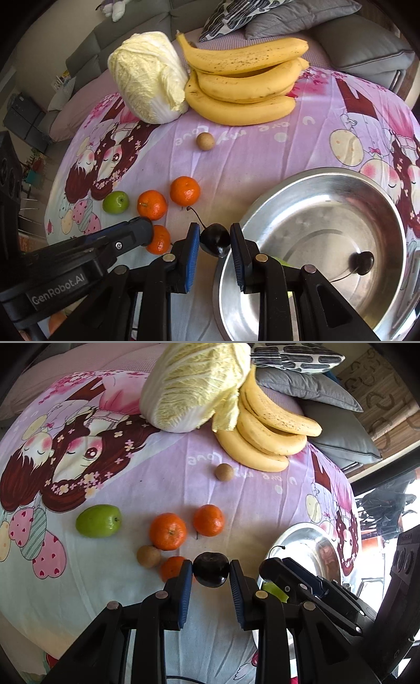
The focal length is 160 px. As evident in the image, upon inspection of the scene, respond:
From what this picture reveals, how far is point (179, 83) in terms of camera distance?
7.68 inches

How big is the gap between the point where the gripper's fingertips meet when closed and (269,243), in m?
0.069

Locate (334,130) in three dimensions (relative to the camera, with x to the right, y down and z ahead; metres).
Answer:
(0.173, -0.078, 0.173)

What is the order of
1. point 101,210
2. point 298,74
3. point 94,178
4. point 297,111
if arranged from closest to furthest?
point 298,74
point 297,111
point 101,210
point 94,178

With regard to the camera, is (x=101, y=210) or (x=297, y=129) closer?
(x=297, y=129)

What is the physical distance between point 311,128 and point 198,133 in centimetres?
16.8

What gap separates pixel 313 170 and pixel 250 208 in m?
0.076

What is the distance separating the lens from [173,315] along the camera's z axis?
0.147 metres

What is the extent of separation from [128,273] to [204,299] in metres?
0.124

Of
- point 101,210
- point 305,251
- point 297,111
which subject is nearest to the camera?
point 305,251

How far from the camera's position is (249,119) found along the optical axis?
0.686 feet

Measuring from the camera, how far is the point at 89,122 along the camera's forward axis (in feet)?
1.306

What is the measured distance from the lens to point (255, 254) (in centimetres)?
8.4

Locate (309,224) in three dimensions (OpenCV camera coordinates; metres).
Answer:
(0.106, 0.043, 0.150)

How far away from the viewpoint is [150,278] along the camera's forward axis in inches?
2.42

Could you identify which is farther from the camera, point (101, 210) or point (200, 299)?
point (101, 210)

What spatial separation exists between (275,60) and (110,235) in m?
0.257

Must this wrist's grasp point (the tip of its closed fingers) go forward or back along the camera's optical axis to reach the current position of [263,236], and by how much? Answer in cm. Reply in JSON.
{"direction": "forward", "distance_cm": 2.7}

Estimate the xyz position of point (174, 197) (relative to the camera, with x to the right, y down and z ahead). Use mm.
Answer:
(-45, 14, 183)

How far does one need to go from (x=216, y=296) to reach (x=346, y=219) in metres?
0.164

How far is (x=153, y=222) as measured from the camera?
20.5 cm

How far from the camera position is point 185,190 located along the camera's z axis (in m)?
0.180

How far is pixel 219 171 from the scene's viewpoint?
0.666ft

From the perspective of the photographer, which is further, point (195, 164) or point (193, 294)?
point (195, 164)

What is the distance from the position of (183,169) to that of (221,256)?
0.434ft

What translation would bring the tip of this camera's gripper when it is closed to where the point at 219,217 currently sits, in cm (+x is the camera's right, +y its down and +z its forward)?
(0.7, 0.1, 5.3)

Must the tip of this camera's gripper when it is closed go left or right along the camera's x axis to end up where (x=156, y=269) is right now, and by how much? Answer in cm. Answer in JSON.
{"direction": "left", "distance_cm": 2.9}
